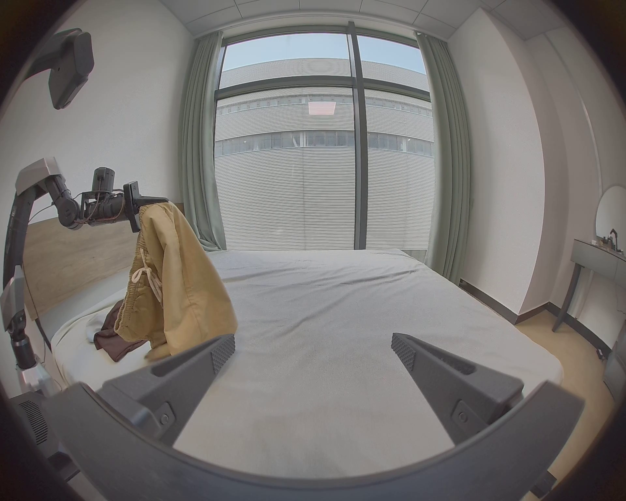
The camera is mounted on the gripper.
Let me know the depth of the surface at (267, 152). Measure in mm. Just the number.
1398

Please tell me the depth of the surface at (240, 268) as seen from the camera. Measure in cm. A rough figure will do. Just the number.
104

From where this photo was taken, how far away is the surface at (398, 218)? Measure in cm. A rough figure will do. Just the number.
145

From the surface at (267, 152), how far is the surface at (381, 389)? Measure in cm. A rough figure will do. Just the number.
174

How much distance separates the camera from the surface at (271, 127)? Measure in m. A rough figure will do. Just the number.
1.34

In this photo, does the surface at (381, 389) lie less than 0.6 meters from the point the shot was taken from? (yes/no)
Yes.

